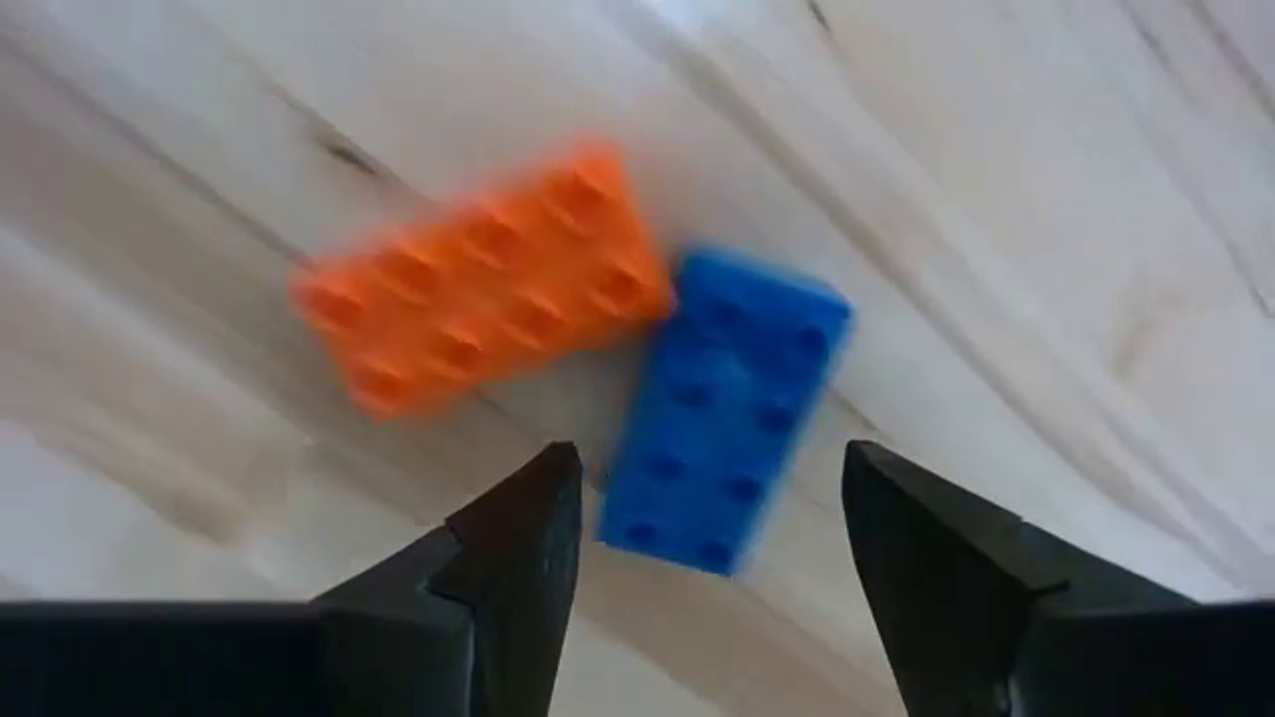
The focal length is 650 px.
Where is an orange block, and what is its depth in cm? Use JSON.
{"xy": [507, 285], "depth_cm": 11.8}
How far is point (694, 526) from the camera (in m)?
0.135
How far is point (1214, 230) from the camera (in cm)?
13.4
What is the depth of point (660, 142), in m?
0.126
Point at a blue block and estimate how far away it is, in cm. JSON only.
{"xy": [750, 339], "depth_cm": 12.2}
